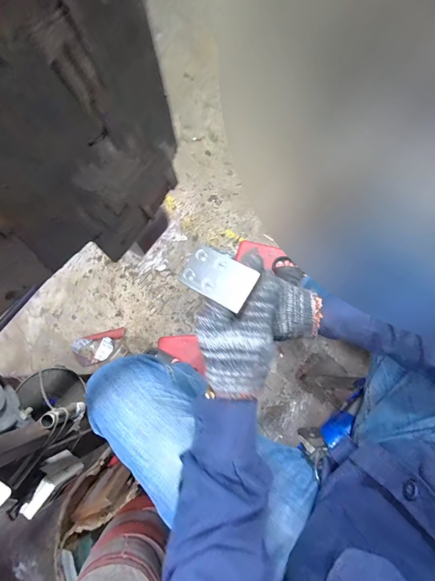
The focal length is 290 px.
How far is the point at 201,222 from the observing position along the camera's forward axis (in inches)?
51.76

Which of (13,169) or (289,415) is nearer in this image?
(13,169)

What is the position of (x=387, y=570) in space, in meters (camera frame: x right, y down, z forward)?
(0.121, 0.200, 0.204)

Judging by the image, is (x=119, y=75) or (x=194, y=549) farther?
(x=194, y=549)

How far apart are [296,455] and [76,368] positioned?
0.996 metres

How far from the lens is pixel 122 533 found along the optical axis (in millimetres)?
598

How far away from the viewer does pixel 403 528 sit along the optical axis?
0.242 metres

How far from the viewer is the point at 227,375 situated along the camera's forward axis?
1.011ft

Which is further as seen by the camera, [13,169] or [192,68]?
[192,68]

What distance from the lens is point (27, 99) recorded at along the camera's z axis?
0.484 ft

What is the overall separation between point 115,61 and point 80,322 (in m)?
1.199

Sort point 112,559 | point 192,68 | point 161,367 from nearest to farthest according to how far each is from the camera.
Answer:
1. point 161,367
2. point 112,559
3. point 192,68

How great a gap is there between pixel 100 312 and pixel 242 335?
1.062 metres

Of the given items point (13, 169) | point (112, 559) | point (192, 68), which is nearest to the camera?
point (13, 169)

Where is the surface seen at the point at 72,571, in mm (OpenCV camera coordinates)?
(-341, 658, 670)

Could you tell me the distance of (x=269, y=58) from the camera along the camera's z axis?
1306 mm

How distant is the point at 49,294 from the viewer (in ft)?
4.177

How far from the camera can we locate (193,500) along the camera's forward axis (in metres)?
0.291

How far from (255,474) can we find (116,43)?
0.397 meters

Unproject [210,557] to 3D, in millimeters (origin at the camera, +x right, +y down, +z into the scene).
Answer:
(-7, 253, 271)

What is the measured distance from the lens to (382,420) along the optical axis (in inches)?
16.51

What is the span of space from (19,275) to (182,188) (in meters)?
1.263

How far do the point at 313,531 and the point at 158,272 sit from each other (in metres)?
1.077
